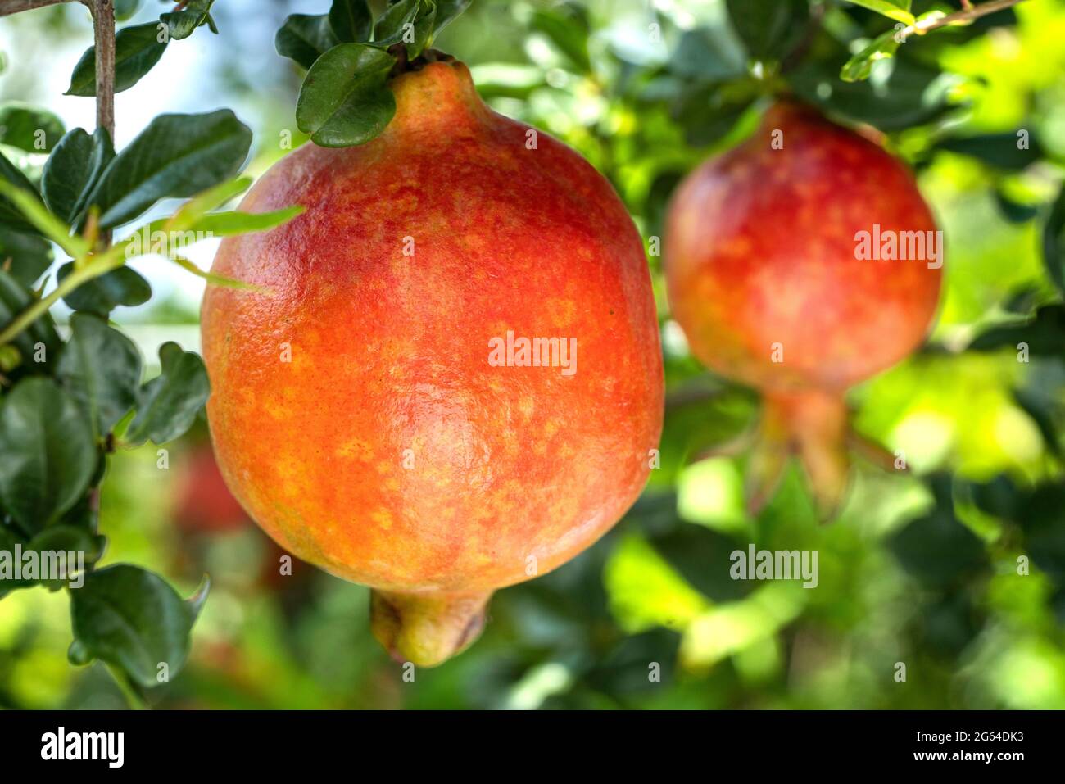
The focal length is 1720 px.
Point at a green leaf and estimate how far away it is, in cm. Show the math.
Position in the image: (170, 162)
Endpoints: (89, 202), (245, 126)
Size in the image = sqrt((245 - 89)^2 + (202 - 126)^2) = 174 px
Physical size: about 3.2 cm
Depth = focal length * physical size / size in the image = 1720 * 3.2 / 174 = 31.6 cm
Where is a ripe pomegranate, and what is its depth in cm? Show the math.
Position in the image: (428, 364)
Endpoints: (419, 662), (450, 61)
Size in the image = sqrt((450 - 419)^2 + (662 - 61)^2) = 602 px
Physical size: about 11.9 cm
Depth = focal length * physical size / size in the image = 1720 * 11.9 / 602 = 34.0 cm
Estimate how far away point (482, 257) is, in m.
0.336
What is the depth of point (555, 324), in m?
0.337
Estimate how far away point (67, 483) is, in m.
0.312
